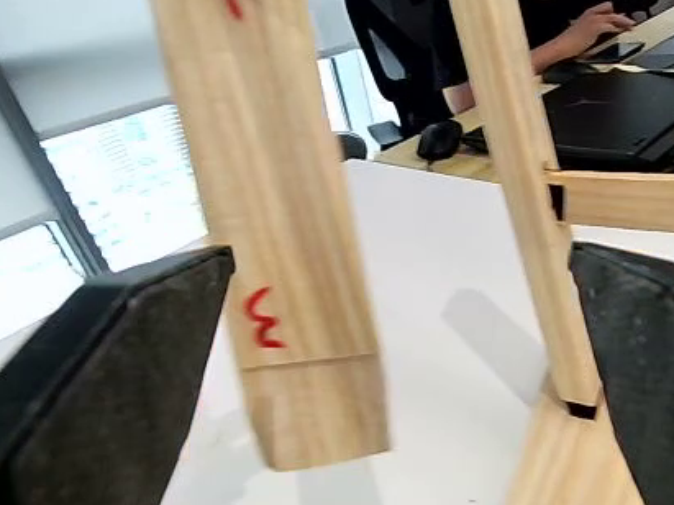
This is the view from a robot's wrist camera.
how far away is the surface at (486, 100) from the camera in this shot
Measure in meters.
0.216 m.
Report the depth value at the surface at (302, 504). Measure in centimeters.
27.8 cm.
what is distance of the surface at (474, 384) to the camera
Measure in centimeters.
31.1 cm.
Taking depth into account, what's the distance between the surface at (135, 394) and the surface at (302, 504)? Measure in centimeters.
23.7 cm.
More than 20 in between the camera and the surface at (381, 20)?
Yes.
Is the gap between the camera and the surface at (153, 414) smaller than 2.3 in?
No.
